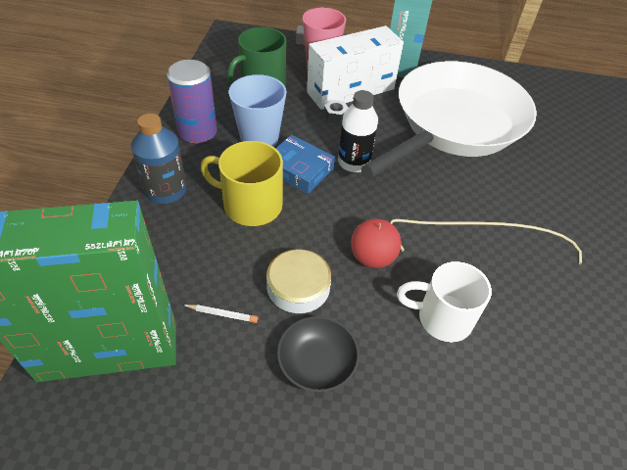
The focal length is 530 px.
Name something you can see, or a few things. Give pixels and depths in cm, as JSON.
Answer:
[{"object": "cup", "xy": [258, 97], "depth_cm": 87.9}, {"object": "can", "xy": [192, 100], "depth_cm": 81.7}, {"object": "bottle", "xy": [158, 161], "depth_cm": 73.4}]

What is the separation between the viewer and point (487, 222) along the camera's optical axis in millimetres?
802

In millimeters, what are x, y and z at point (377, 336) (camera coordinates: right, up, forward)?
(82, -130, 676)

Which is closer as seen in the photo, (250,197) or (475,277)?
(475,277)

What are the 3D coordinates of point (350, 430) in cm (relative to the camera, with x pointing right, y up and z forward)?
(4.2, -22.2, 59.9)

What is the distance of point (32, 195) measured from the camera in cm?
161.3

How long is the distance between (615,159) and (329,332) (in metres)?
0.618

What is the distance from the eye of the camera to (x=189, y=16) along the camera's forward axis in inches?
91.02

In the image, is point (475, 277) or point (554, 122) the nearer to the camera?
point (475, 277)

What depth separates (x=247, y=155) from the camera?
0.786m

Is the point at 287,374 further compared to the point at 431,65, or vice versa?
the point at 431,65

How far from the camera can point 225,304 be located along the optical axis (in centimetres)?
69.5

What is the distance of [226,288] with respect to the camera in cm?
71.0

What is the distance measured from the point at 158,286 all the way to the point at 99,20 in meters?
2.092

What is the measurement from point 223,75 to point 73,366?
622mm

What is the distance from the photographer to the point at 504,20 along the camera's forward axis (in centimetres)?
242.2

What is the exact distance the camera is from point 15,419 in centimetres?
58.8

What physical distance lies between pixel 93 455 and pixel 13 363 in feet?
0.524
